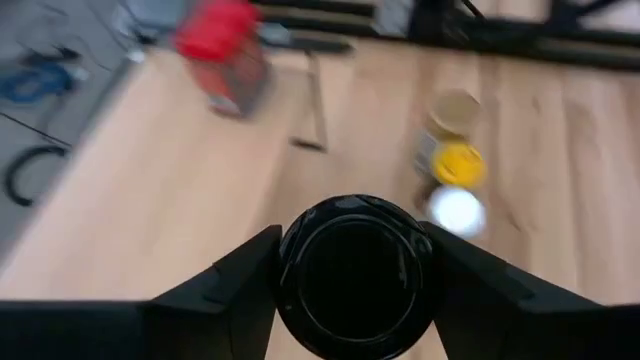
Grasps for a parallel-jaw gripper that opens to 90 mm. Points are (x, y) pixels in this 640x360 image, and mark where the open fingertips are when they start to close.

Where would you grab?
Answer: [[410, 194], [490, 202]]

